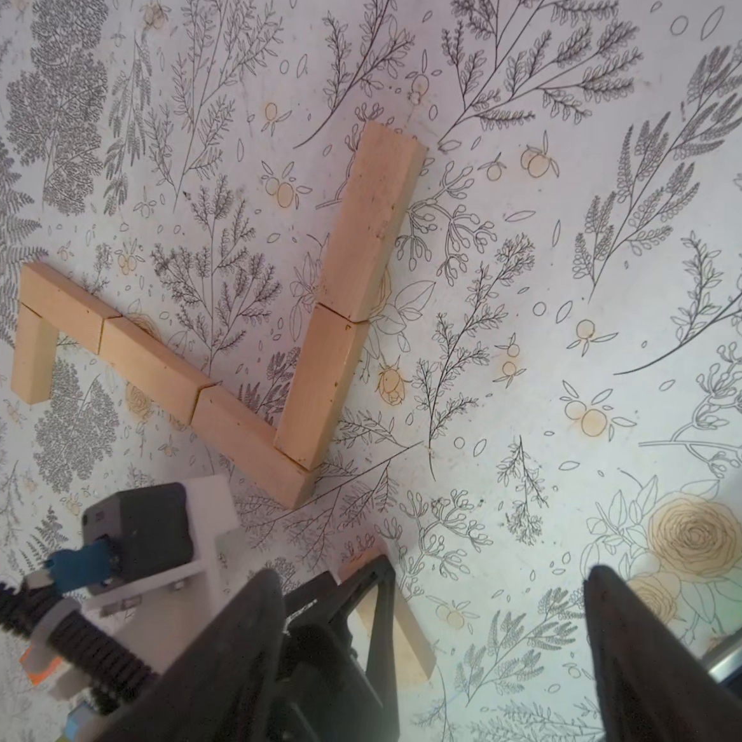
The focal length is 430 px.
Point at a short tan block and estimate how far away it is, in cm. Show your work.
Pixel: (135, 353)
Endpoints: (137, 386), (166, 346)
Size in pixels = sqrt((166 - 137)^2 + (386 - 346)^2) = 49 px
Actual size: about 3.3 cm
Depth = focal length * actual size / size in pixels = 430 * 3.3 / 49 = 29.0 cm
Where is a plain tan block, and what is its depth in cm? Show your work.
Pixel: (390, 158)
Endpoints: (339, 213), (398, 232)
Size in pixels = sqrt((398 - 339)^2 + (232 - 213)^2) = 62 px
Actual size: about 3.2 cm
Depth = focal length * actual size / size in pixels = 430 * 3.2 / 62 = 22.2 cm
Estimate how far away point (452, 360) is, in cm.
22.8
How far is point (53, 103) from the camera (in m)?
0.30
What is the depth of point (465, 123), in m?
0.21
